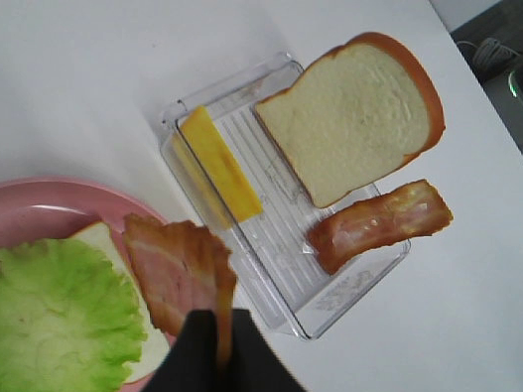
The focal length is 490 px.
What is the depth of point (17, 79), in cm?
35.1
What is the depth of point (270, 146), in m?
0.430
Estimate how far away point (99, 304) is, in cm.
30.9
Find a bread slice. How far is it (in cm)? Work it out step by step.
Pixel: (361, 111)
Edges: (318, 58), (391, 171)
Size in pixels = √((391 − 318)² + (171 − 58)²) = 135 px
Actual size ≈ 10.0 cm
Distance from the camera = focal length × actual size ÷ size in pixels = 490 × 10.0 ÷ 135 = 36.3 cm
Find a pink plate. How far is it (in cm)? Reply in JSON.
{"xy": [9, 213], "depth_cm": 31.3}
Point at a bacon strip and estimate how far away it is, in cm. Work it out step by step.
Pixel: (410, 212)
Edges: (316, 249), (441, 199)
Size in pixels = √((441 − 316)² + (249 − 199)²) = 135 px
Actual size ≈ 10.5 cm
Distance from the camera = focal length × actual size ÷ size in pixels = 490 × 10.5 ÷ 135 = 38.1 cm
